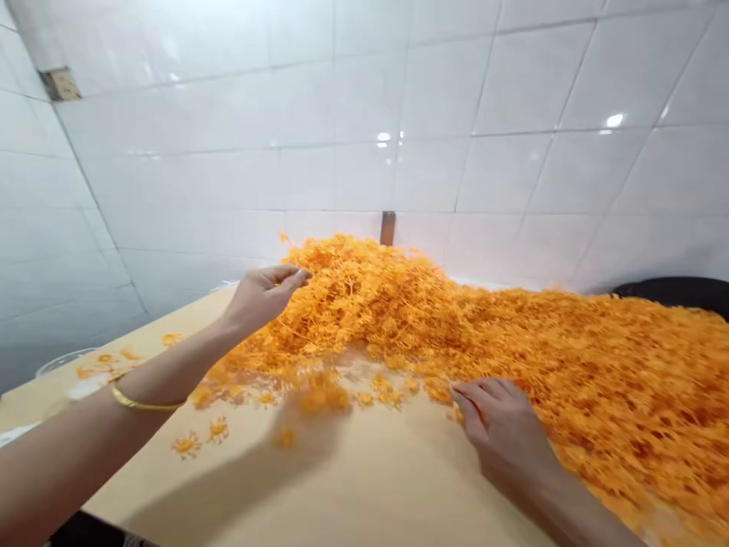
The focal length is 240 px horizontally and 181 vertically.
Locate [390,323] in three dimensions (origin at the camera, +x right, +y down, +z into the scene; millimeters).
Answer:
(43, 112, 413)

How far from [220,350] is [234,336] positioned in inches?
0.78

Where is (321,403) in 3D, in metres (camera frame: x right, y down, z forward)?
(-0.056, 0.220, 0.298)

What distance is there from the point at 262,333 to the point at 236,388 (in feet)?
0.35

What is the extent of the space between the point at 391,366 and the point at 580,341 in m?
0.28

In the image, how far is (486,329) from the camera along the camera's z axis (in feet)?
1.56

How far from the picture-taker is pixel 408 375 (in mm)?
384

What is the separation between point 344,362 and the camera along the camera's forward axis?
40.4cm

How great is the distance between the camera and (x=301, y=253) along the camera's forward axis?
502 mm

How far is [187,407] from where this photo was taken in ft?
0.96

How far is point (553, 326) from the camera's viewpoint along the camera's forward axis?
45.6cm

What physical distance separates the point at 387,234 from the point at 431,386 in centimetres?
45.0

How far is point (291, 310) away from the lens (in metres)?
0.43

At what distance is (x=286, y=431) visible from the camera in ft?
0.92

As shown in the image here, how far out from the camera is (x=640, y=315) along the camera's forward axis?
0.44 meters

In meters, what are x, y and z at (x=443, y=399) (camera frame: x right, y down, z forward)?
(0.110, 0.235, 0.348)

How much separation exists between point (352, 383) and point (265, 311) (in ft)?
0.79

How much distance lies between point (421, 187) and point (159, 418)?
670 millimetres
